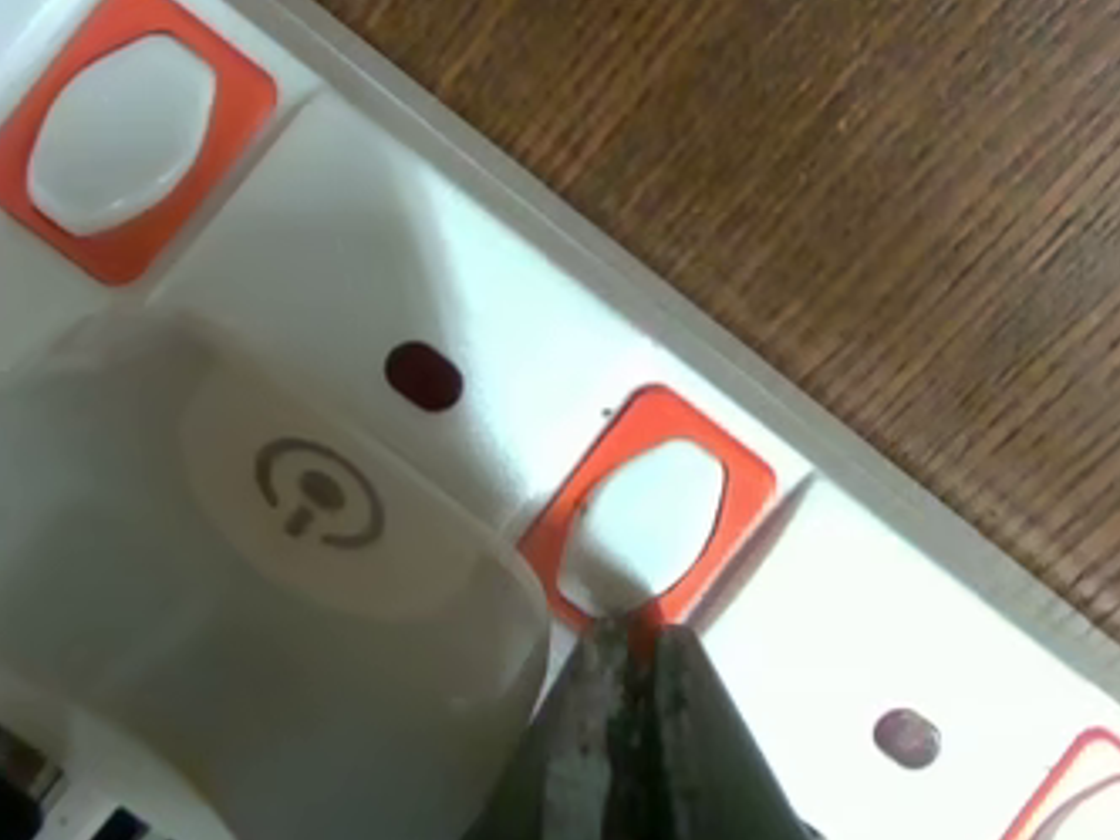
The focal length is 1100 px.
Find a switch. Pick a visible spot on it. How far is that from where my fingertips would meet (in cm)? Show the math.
Where the fingertips would meet: pixel (643, 678), depth ≈ 9.5 cm
Switch: pixel (126, 126), depth ≈ 10.0 cm
Forward = object depth - fingertip depth = 10.0 - 9.5 = 0.5 cm
Right of the fingertips ≈ -4.7 cm
Down from the fingertips ≈ -4.9 cm
Total distance = sqrt(forward^2 + right^2 + down^2) = sqrt(0.5^2 + (-4.7)^2 + (-4.9)^2) = 6.8 cm
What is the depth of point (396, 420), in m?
0.107
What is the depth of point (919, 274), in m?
0.115
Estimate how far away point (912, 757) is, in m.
0.114
